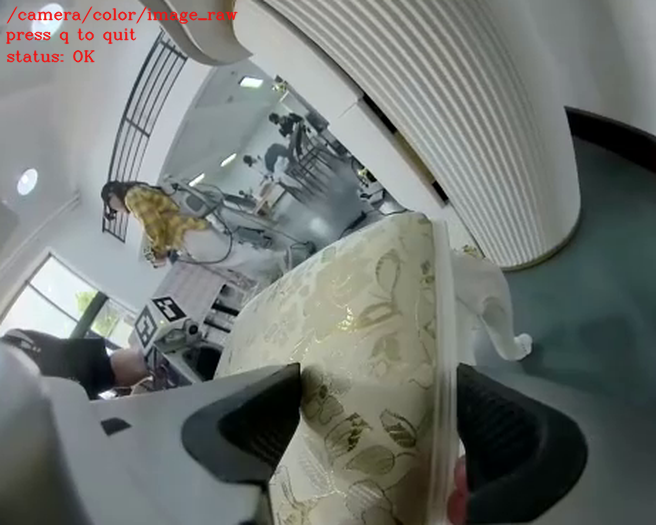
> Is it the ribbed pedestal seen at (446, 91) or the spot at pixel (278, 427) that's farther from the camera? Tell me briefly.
The farther one is the ribbed pedestal seen at (446, 91).
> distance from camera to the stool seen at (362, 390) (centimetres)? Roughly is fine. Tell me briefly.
It's 8 centimetres away.
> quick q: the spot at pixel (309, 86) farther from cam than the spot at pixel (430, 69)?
Yes.
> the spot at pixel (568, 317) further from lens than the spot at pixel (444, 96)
Yes.
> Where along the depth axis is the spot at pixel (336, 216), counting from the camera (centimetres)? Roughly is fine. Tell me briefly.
About 316 centimetres from the camera.
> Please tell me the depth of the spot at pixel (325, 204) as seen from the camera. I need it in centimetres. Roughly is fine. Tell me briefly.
The spot at pixel (325, 204) sits about 317 centimetres away.
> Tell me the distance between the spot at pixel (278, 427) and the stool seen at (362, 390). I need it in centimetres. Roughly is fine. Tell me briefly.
roughly 4 centimetres
